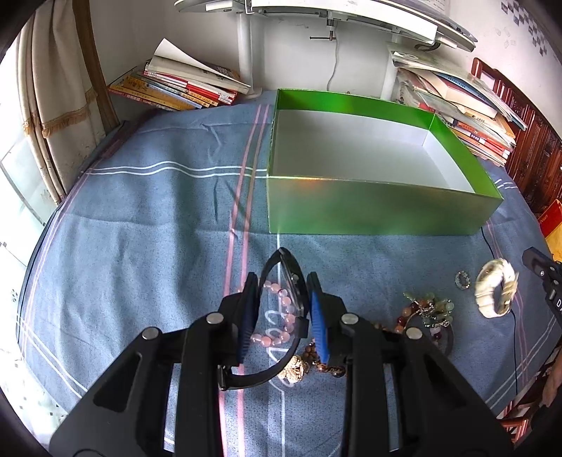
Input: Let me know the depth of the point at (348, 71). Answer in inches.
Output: Roughly 17.3 in.
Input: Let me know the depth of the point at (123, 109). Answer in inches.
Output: Roughly 13.7 in.
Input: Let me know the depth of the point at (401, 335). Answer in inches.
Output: Roughly 2.5 in.
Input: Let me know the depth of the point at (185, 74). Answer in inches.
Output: Roughly 11.7 in.
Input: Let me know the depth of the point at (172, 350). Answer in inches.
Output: Roughly 2.5 in.
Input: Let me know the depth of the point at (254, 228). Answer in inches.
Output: Roughly 8.4 in.
